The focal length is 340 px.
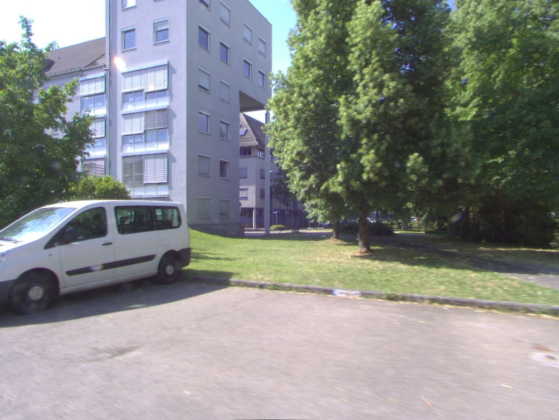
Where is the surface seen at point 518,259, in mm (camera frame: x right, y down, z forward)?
(8913, 1761, 13077)

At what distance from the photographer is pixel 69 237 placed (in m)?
5.90

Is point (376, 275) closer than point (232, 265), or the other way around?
point (376, 275)

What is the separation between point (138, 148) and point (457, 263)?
22.5m

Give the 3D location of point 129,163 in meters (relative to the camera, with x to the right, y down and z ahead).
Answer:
(-12.63, -3.74, 28.50)

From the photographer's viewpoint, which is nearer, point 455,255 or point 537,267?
point 537,267

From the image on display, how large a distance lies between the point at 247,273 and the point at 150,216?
267 centimetres

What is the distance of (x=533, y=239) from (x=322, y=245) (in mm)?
10181

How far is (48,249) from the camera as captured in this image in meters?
5.71

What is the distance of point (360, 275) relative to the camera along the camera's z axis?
864 cm

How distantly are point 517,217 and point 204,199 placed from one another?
20.6 meters

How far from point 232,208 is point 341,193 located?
1877 cm

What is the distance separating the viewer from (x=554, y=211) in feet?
58.5

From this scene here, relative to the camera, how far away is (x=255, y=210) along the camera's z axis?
5245 centimetres

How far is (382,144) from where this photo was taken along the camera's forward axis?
10783mm

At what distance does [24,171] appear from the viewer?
1264cm

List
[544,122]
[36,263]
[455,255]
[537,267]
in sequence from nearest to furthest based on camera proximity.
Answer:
[36,263], [537,267], [544,122], [455,255]

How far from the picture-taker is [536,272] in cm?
999

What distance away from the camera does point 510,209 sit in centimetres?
1953

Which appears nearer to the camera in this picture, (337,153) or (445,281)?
(445,281)

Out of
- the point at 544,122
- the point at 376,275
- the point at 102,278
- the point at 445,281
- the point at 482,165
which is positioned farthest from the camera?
the point at 544,122

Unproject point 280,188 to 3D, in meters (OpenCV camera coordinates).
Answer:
(0.15, -3.13, 52.30)

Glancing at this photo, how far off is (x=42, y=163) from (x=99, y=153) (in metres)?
15.9
